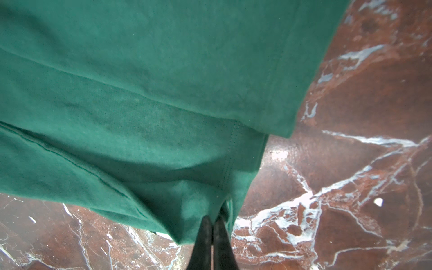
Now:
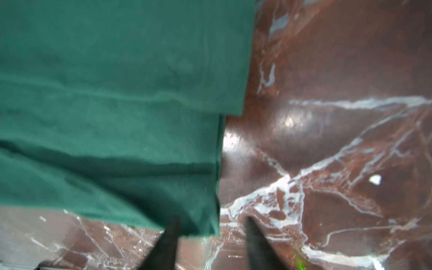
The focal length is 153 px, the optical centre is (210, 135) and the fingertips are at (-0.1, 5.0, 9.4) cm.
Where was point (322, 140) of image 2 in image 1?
[342, 164]
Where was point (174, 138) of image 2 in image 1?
[220, 151]
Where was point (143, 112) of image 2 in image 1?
[199, 125]
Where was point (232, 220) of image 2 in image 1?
[250, 233]
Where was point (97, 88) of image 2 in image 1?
[175, 100]
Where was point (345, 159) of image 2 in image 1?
[357, 182]
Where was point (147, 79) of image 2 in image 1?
[220, 101]
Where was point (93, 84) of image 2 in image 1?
[173, 96]
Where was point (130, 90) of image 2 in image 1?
[205, 106]
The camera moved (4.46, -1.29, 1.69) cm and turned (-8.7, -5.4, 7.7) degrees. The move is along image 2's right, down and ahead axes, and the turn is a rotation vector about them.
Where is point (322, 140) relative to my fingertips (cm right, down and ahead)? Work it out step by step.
Same point in image 1: (342, 164)
Lens distortion: small
Without the rotation = (342, 164) rotated by (8.7, 5.4, -7.7) degrees = (369, 122)
Shift in x = 369 − 322 = 47 px
Pixels from centre = 369 − 210 = 159 px
Depth = (focal length × move right − pixels from centre × move ahead) / shift = (153 × 4.46 − 159 × 1.69) / 47 = (682.38 − 268.71) / 47 = 413.67 / 47 = 8.8 cm
Right of the camera = (x − centre x) × depth / focal length = (322 − 210) × 8.8 / 153 = 6.4 cm
Down from the camera = (y − centre y) × depth / focal length = (140 − 135) × 8.8 / 153 = 0.3 cm
Offset = (right, down, depth) − fingertips = (6.4, 0.3, 8.8) − (-0.1, 5.0, 9.4) = (6.5, -4.7, -0.6) cm
Between the fingers? no
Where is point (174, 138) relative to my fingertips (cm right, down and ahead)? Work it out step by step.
Same point in image 1: (220, 151)
Lens distortion: small
Without the rotation = (220, 151) rotated by (8.7, 5.4, -7.7) degrees = (235, 125)
Shift in x = 235 − 174 = 61 px
Pixels from centre = 235 − 210 = 25 px
Depth = (focal length × move right − pixels from centre × move ahead) / shift = (153 × 4.46 − 25 × 1.69) / 61 = (682.38 − 42.25) / 61 = 640.13 / 61 = 10.5 cm
Right of the camera = (x − centre x) × depth / focal length = (174 − 210) × 10.5 / 153 = -2.5 cm
Down from the camera = (y − centre y) × depth / focal length = (138 − 135) × 10.5 / 153 = 0.2 cm
Offset = (right, down, depth) − fingertips = (-2.5, 0.2, 10.5) − (-0.1, 5.0, 9.4) = (-2.4, -4.8, 1.1) cm
Between the fingers? no
